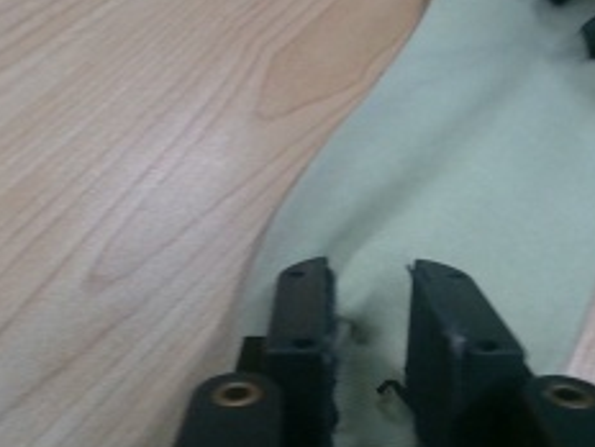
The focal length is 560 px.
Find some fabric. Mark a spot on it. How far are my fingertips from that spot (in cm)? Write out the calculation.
Where the fingertips would meet: pixel (365, 327), depth ≈ 11.4 cm
Fabric: pixel (475, 170), depth ≈ 13.2 cm
Ahead = object depth - fingertip depth = 13.2 - 11.4 = 1.8 cm
Right of the fingertips ≈ 2.8 cm
Down from the fingertips ≈ -3.6 cm
Distance = √(ahead² + right² + down²) = √(1.8² + 2.8² + (-3.6)²) = 4.9 cm
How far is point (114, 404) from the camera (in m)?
0.100
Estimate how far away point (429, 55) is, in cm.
16.0
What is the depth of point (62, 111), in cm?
12.8
